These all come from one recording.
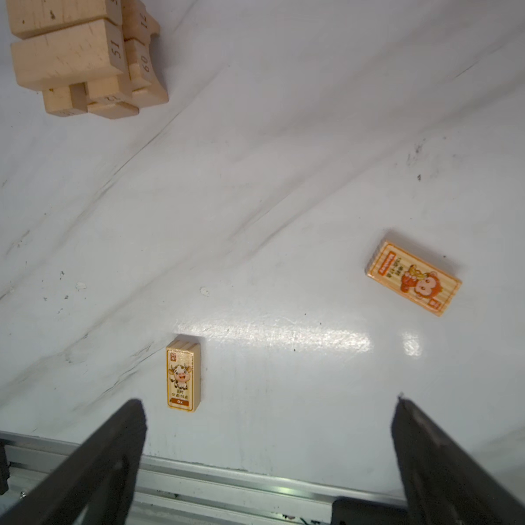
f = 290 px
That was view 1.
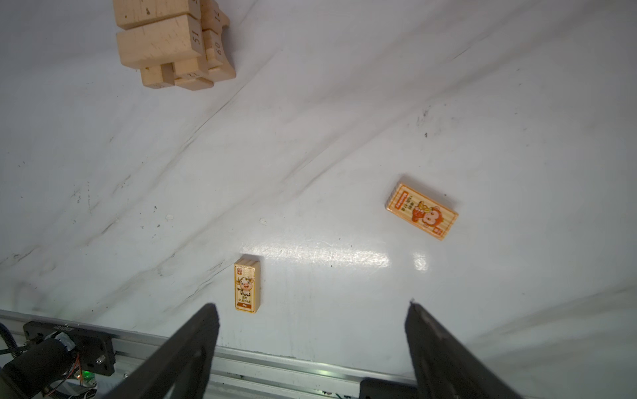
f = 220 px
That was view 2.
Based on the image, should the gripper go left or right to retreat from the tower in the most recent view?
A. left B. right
B. right
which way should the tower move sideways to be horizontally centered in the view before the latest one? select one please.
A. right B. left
A. right
